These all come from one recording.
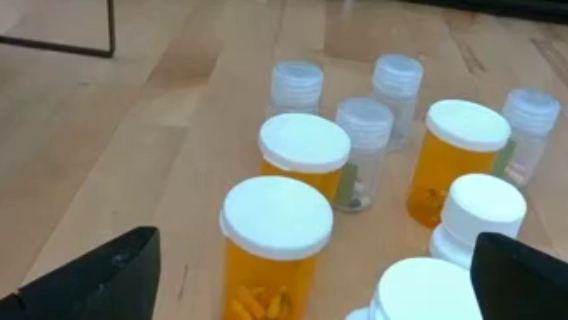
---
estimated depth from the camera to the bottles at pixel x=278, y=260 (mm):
229
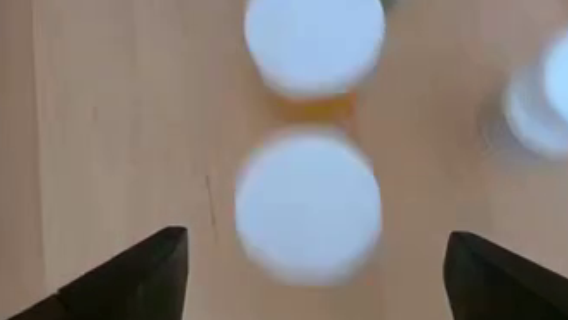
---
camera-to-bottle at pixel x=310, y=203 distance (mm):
182
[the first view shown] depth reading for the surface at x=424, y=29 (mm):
668
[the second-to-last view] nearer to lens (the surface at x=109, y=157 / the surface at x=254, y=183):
surface at x=254, y=183
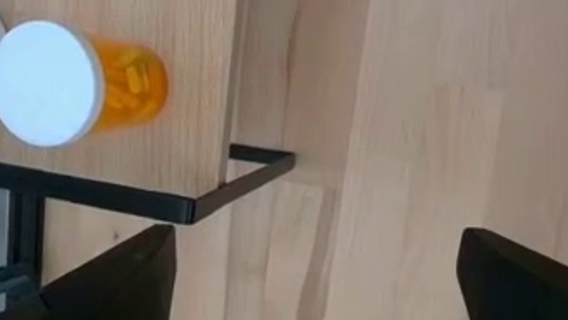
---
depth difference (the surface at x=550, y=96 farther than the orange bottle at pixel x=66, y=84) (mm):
163
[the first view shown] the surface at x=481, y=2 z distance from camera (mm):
749
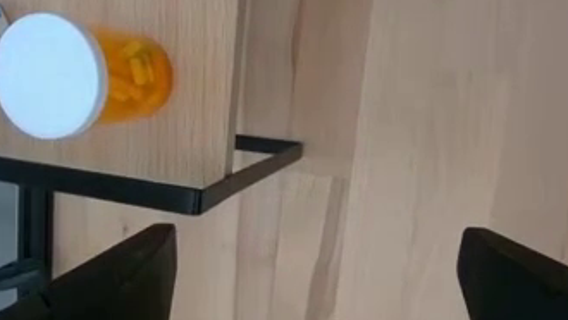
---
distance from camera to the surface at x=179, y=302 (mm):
445
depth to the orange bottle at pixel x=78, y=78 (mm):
198
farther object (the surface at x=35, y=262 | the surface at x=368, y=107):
surface at x=35, y=262
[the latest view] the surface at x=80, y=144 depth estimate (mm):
276
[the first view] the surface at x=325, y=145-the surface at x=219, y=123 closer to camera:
surface at x=325, y=145
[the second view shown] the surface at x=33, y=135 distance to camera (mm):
254
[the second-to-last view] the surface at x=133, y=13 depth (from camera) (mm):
261
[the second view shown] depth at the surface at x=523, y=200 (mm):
243
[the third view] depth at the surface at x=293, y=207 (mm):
409
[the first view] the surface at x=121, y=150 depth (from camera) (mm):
375
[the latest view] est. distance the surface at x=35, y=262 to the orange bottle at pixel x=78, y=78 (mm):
313
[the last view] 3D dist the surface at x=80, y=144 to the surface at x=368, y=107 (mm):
198
